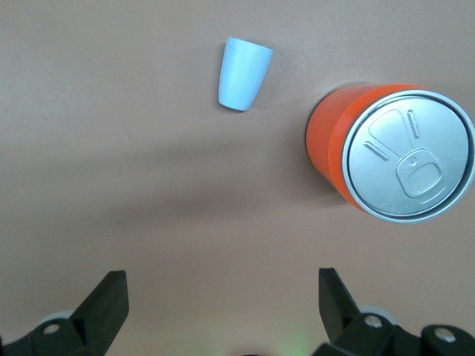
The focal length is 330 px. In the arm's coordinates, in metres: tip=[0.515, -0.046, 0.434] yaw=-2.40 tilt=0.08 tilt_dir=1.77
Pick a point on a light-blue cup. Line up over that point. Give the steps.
Light-blue cup: pixel (245, 61)
Spot straight below the gripper: (246, 144)
Gap right in the picture ≈ 0.002 m
Gap up in the picture ≈ 0.140 m
Picture right, in the arm's axes = (cos(yaw), sin(yaw)) = (cos(-2.40), sin(-2.40)) = (-0.737, -0.675)
Picture up, in the arm's axes = (-sin(yaw), cos(yaw)) = (0.675, -0.737)
Move = gap right * picture right + gap up * picture up = 0.002 * (-0.737, -0.675) + 0.140 * (0.675, -0.737) = (0.093, -0.105) m
Target = tip + move = (0.515, -0.046) + (0.093, -0.105) = (0.608, -0.151) m
Length of the move = sqrt(0.093^2 + (-0.105)^2) = 0.140 m
Already lined up (within 0.02 m)? 0.140 >= 0.02, so no
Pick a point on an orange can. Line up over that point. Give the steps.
Orange can: pixel (395, 146)
Spot straight below the gripper: (246, 144)
Gap right in the picture ≈ 0.184 m
Gap up in the picture ≈ 0.027 m
Picture right, in the arm's axes = (cos(yaw), sin(yaw)) = (cos(-2.40), sin(-2.40)) = (-0.737, -0.675)
Picture up, in the arm's axes = (-sin(yaw), cos(yaw)) = (0.675, -0.737)
Move = gap right * picture right + gap up * picture up = 0.184 * (-0.737, -0.675) + 0.027 * (0.675, -0.737) = (-0.117, -0.144) m
Target = tip + move = (0.515, -0.046) + (-0.117, -0.144) = (0.398, -0.190) m
Length of the move = sqrt((-0.117)^2 + (-0.144)^2) = 0.186 m
Already lined up (within 0.02 m)? 0.186 >= 0.02, so no
